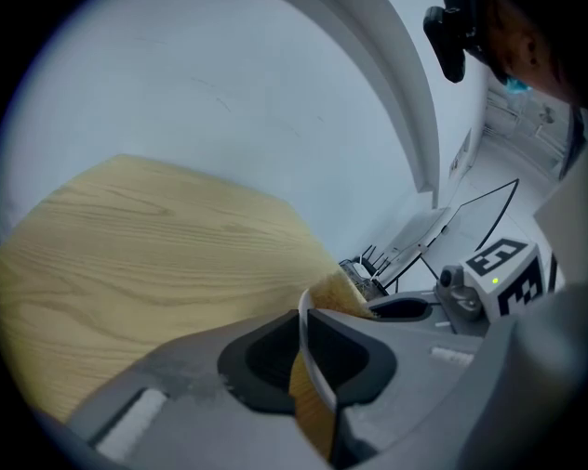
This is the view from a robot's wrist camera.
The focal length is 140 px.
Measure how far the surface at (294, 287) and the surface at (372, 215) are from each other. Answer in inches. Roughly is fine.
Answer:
about 38 inches
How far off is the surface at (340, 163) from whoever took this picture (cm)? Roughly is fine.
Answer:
about 55 centimetres
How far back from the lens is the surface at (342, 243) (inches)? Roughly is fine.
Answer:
about 40 inches
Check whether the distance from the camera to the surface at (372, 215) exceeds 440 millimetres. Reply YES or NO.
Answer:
YES
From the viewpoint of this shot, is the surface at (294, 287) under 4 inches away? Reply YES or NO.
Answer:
NO
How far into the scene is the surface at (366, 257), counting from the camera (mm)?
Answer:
about 1430 millimetres
